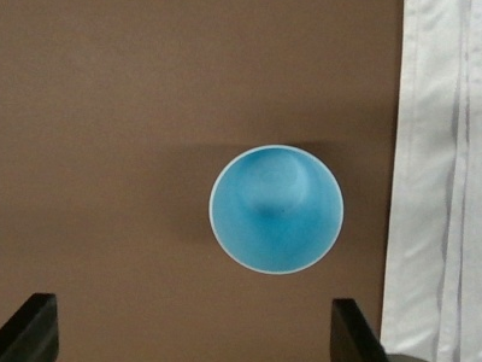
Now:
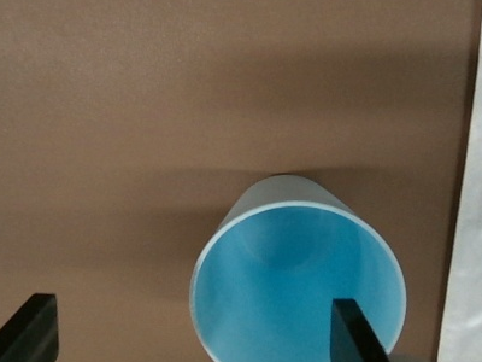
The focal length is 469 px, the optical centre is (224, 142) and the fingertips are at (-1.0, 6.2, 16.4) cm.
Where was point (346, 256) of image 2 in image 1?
[314, 201]
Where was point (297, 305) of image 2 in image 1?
[279, 237]
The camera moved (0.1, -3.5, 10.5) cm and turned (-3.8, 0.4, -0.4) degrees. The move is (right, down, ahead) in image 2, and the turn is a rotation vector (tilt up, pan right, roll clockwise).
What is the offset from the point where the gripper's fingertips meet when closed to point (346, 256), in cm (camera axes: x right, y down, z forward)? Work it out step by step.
In image 1: (314, 201)
Lens distortion: small
With the camera's turn undone = (314, 201) rotated by (3.8, -0.4, 0.4) degrees = (310, 170)
Shift in y = 170 − 256 = -86 px
Pixels from centre = 170 − 142 = 28 px
Depth = (focal length × move down − pixels from centre × move ahead) ÷ shift = (469 × (-3.5) − 28 × 10.5) ÷ (-86) = (-1641.5 − 294) ÷ (-86) = -1935.5 ÷ (-86) = 22.5 cm
Right of the camera = (x − centre x) × depth ÷ focal length = (346 − 224) × 22.5 ÷ 469 = 5.9 cm
Down from the camera = (y − centre y) × depth ÷ focal length = (256 − 142) × 22.5 ÷ 469 = 5.5 cm
From the fingertips = (right, down, depth) − fingertips = (5.9, 5.5, 22.5) − (-1.0, 6.2, 16.4) = (6.9, -0.7, 6.1) cm
Between the fingers? no
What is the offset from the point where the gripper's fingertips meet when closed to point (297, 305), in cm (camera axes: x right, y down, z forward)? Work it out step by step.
In image 1: (279, 237)
Lens distortion: small
With the camera's turn undone = (279, 237) rotated by (3.8, -0.4, 0.4) degrees = (275, 205)
Shift in y = 205 − 305 = -100 px
Pixels from centre = 205 − 142 = 63 px
Depth = (focal length × move down − pixels from centre × move ahead) ÷ shift = (469 × (-3.5) − 63 × 10.5) ÷ (-100) = (-1641.5 − 661.5) ÷ (-100) = -2303 ÷ (-100) = 23.0 cm
Right of the camera = (x − centre x) × depth ÷ focal length = (297 − 224) × 23.0 ÷ 469 = 3.6 cm
Down from the camera = (y − centre y) × depth ÷ focal length = (305 − 142) × 23.0 ÷ 469 = 8.0 cm
From the fingertips = (right, down, depth) − fingertips = (3.6, 8.0, 23.0) − (-1.0, 6.2, 16.4) = (4.6, 1.8, 6.6) cm
Between the fingers? no
